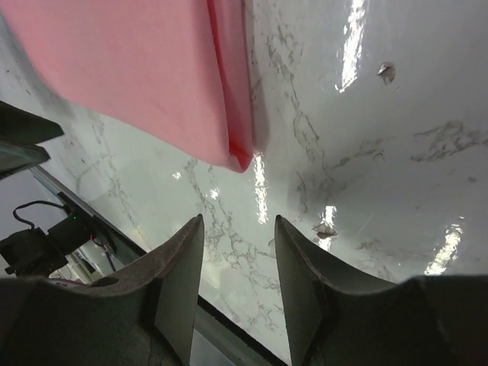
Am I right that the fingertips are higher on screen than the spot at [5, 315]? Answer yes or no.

Yes.

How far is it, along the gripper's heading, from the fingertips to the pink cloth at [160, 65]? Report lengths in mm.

About 48 mm, forward only.

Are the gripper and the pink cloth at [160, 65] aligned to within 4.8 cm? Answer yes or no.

no

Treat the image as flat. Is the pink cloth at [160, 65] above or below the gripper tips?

In the image, the pink cloth at [160, 65] is above the gripper tips.

